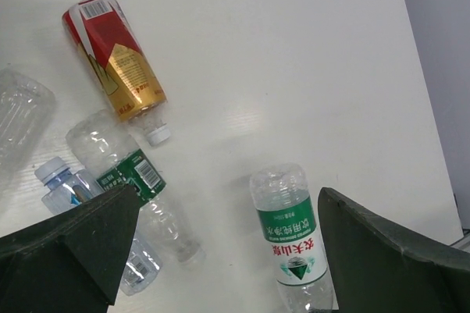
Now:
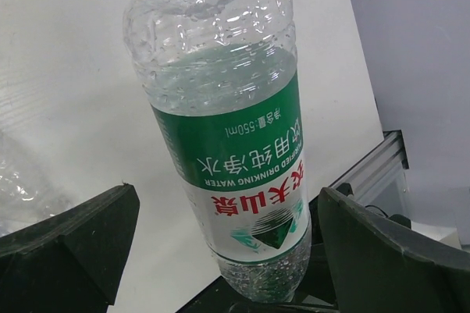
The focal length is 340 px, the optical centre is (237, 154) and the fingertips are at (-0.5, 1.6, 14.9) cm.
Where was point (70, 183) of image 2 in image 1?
[202, 231]
